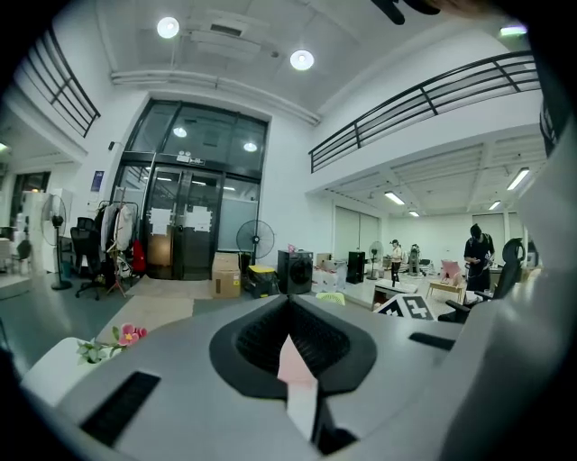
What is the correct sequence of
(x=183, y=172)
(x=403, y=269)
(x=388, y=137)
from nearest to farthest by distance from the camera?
(x=388, y=137)
(x=183, y=172)
(x=403, y=269)

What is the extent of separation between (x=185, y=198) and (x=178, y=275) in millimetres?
1916

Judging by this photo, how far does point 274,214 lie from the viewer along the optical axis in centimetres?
373.3

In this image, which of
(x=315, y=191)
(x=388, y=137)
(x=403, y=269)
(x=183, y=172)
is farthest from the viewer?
(x=403, y=269)

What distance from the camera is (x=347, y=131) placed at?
3.000 m

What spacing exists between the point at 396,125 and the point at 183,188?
5.005 metres

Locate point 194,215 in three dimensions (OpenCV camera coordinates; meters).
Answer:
(-2.308, -0.369, 3.010)

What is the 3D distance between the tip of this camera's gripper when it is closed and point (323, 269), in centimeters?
375.7

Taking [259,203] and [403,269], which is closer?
[259,203]

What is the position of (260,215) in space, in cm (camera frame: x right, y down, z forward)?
(-72.9, -39.8, 361.2)

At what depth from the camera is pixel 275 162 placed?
3.779m

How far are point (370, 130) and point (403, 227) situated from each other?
6.106 metres

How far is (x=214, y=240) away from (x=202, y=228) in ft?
1.424

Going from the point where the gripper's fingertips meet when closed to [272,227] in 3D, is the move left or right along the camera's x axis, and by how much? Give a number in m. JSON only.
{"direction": "left", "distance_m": 0.404}

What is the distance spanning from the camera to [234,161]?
351.1 centimetres

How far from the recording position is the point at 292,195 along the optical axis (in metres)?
4.027

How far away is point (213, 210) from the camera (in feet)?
10.617

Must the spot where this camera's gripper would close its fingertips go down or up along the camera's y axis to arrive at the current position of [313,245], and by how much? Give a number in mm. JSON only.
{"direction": "down", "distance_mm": 431}

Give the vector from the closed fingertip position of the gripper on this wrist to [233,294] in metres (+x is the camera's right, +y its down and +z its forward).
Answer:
(-1.068, 1.235, 2.366)

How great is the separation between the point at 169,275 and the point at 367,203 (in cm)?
747.9

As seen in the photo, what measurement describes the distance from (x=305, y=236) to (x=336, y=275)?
1527 mm

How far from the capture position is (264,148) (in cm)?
389.6

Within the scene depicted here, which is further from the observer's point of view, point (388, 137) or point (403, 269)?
point (403, 269)

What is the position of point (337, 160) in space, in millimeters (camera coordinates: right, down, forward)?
(1239, -1722, 3042)

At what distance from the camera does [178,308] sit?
167.7 cm

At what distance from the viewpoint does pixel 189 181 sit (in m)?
2.943
